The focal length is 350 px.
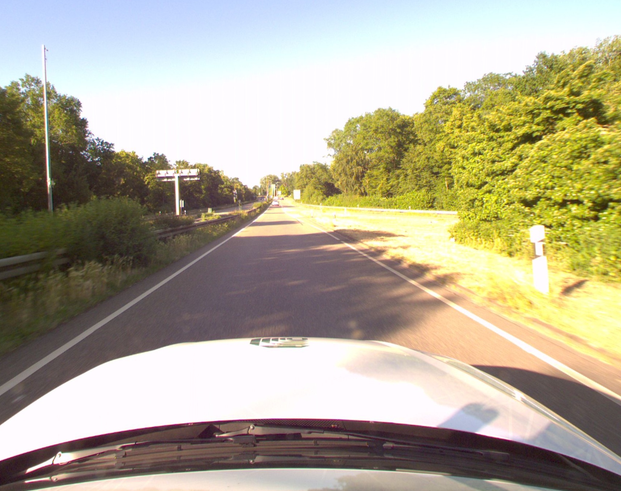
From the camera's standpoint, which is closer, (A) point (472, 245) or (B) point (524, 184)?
(B) point (524, 184)

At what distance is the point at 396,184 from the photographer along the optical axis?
73239 mm

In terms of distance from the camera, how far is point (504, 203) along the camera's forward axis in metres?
13.6

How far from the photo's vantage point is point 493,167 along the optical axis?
13700mm

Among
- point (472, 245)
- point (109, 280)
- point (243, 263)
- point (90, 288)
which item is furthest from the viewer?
point (472, 245)

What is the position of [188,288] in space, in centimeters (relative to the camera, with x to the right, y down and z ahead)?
(-233, 80, 663)

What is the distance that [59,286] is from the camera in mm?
4997

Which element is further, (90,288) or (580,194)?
(580,194)

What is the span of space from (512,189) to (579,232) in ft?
11.2

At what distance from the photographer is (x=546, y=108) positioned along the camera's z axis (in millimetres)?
12106

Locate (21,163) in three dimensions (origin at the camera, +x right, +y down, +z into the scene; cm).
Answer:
(-1521, -420, 1671)

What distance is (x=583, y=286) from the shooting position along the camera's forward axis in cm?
717

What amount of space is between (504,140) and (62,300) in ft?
48.6

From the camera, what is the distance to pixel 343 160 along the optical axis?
7518 centimetres

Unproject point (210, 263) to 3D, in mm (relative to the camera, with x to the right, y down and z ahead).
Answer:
(-2731, 469, 9366)

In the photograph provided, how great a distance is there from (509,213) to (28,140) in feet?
74.6

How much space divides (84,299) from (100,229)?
2.35m

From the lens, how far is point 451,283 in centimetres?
690

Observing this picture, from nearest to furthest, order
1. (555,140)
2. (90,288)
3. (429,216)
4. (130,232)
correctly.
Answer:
1. (90,288)
2. (130,232)
3. (555,140)
4. (429,216)

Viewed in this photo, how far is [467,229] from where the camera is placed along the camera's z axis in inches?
605

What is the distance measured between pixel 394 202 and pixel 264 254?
47664 millimetres

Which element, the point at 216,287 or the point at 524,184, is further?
the point at 524,184

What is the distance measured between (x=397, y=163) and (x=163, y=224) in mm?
70766
